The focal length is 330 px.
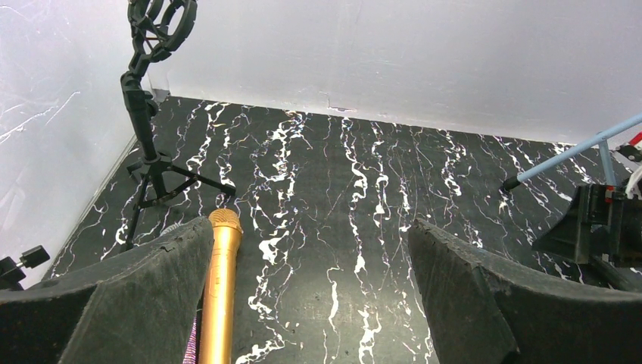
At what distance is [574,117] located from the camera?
70.6cm

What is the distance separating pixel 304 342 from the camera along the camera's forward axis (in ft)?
1.197

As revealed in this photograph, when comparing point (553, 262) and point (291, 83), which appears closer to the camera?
point (553, 262)

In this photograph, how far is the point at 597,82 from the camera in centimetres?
65.2

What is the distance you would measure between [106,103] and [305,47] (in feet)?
1.184

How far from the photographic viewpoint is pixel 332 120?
682 mm

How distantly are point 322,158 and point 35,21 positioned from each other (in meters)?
0.426

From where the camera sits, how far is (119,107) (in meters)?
0.561

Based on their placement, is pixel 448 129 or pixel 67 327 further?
pixel 448 129

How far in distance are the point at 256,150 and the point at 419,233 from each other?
19.05 inches

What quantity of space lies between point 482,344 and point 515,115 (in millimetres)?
760

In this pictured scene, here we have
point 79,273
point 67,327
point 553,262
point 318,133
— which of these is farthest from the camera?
point 318,133

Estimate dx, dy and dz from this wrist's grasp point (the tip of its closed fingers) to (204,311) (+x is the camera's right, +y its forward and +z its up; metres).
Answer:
(-0.116, 0.199, -0.117)

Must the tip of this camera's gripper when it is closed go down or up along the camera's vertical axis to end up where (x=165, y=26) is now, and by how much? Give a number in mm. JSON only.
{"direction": "up", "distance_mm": 179}

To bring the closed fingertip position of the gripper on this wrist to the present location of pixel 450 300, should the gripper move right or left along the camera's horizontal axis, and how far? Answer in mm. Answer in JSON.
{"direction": "right", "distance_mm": 45}

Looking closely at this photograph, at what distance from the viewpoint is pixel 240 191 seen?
512 mm

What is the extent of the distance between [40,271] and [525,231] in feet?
2.234

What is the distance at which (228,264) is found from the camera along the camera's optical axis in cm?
38.3

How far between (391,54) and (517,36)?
232 mm

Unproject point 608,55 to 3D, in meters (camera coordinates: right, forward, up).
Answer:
(0.560, 0.618, 0.247)

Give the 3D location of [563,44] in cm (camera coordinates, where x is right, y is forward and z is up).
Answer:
(46.7, 60.6, 26.4)

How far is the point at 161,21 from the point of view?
33.0 centimetres

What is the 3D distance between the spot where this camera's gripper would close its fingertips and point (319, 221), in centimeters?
34.2

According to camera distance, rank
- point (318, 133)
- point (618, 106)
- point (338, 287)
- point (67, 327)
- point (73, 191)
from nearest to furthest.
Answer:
point (67, 327), point (338, 287), point (73, 191), point (318, 133), point (618, 106)

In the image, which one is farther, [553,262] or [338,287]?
[553,262]

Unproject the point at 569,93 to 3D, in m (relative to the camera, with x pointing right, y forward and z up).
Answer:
(0.528, 0.669, 0.190)

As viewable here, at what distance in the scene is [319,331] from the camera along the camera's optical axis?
37.6 cm
